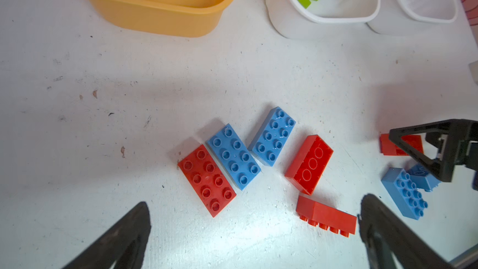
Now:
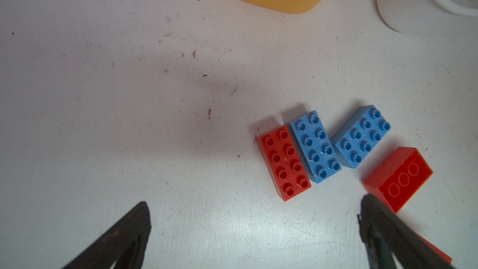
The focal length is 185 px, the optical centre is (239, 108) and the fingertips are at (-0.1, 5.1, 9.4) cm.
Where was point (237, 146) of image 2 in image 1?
[159, 177]
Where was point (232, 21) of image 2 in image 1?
[134, 53]
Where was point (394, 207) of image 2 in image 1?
[309, 189]
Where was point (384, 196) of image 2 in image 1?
[299, 183]
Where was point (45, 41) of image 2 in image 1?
out of view
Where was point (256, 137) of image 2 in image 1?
[178, 162]
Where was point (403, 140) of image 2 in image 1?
[311, 129]
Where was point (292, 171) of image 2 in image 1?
[215, 186]
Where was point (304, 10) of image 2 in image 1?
[205, 33]
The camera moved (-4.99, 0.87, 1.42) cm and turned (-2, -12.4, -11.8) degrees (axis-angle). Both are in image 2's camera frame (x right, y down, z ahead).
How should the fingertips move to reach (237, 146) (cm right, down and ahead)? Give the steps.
In image 1: (159, 177)
Lens distortion: small
With the camera's turn undone = (159, 177) rotated by (2, 12.4, 11.8) degrees = (193, 153)
Disparity in x = 193 − 237 = -44 px
Pixels from centre = 193 − 239 = -46 px
Depth = (focal length × move right − pixels from centre × move ahead) ÷ disparity = (185 × (-4.99) − (-46) × 1.42) ÷ (-44) = (-923.15 − (-65.32)) ÷ (-44) = -857.83 ÷ (-44) = 19.5 cm
Right of the camera ≈ -0.2 cm
Down from the camera ≈ 3.8 cm
Offset = (right, down, depth) − fingertips = (-0.2, 3.8, 19.5) − (-0.1, 5.1, 9.4) = (-0.1, -1.3, 10.1) cm
Would the fingertips close on that exact spot? no
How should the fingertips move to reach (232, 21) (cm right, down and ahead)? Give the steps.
In image 1: (134, 53)
Lens distortion: small
With the camera's turn undone = (134, 53) rotated by (2, 12.4, 11.8) degrees = (193, 36)
Disparity in x = 193 − 232 = -39 px
Pixels from centre = 193 − 239 = -46 px
Depth = (focal length × move right − pixels from centre × move ahead) ÷ disparity = (185 × (-4.99) − (-46) × 1.42) ÷ (-39) = (-923.15 − (-65.32)) ÷ (-39) = -857.83 ÷ (-39) = 22.0 cm
Right of the camera ≈ -0.8 cm
Down from the camera ≈ -9.6 cm
Offset = (right, down, depth) − fingertips = (-0.8, -9.6, 22.0) − (-0.1, 5.1, 9.4) = (-0.7, -14.7, 12.6) cm
Would the fingertips close on that exact spot? no
